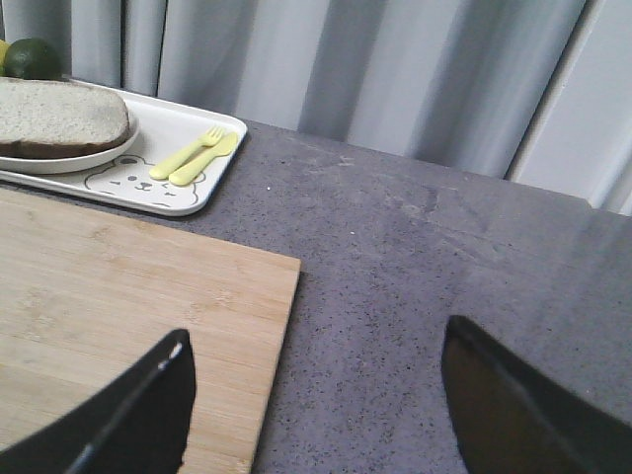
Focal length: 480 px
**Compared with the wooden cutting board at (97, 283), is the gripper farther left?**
no

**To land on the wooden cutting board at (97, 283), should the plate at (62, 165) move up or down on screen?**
down

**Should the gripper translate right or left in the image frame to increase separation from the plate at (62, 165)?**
right

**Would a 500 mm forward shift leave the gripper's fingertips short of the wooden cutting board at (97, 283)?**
no

